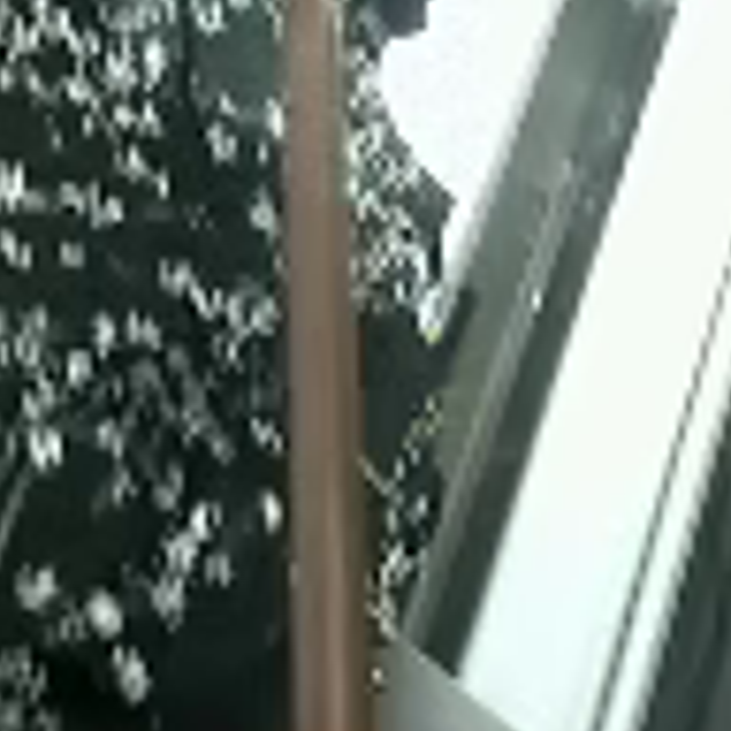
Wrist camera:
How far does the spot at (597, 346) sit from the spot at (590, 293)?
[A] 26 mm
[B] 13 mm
[B]
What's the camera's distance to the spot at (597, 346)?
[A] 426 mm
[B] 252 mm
[A]
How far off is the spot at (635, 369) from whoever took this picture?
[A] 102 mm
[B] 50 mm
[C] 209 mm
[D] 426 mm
[D]
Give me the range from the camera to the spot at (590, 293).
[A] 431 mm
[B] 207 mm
[A]
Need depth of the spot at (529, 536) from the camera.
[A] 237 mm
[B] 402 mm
[B]
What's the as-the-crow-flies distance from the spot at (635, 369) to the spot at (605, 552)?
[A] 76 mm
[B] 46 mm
[B]
